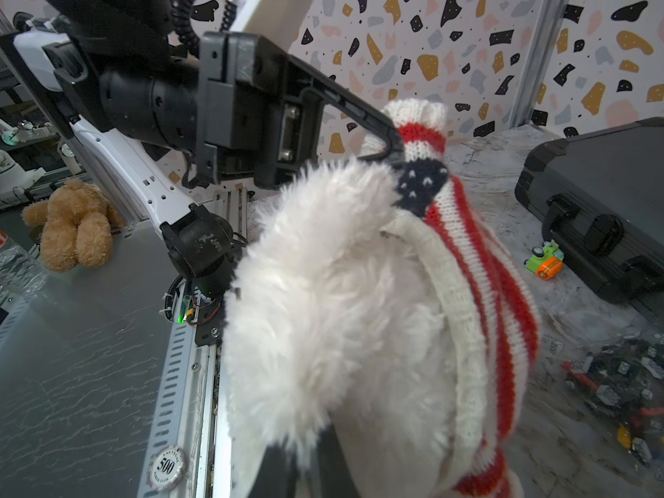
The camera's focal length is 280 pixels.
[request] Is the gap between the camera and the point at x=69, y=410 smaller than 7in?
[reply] no
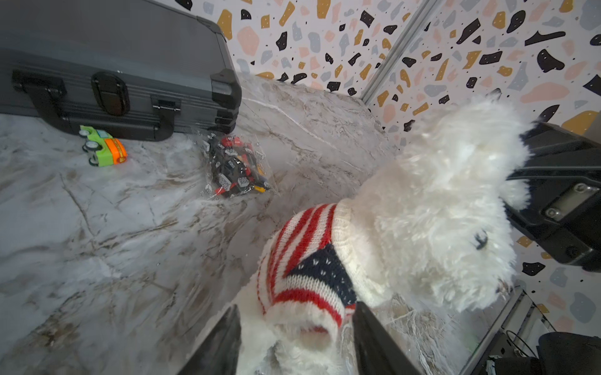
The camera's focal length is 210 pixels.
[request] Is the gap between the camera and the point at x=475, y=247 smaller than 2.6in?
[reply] no
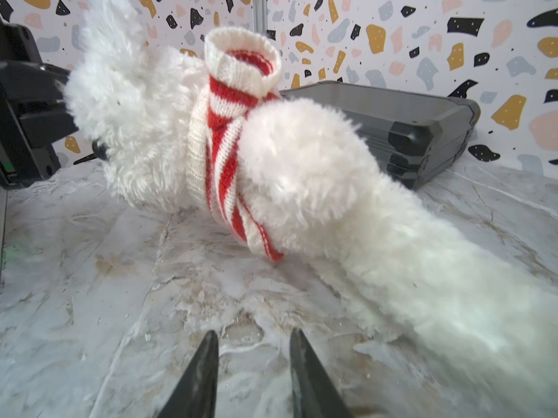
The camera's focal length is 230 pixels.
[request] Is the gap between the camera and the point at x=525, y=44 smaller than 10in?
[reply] no
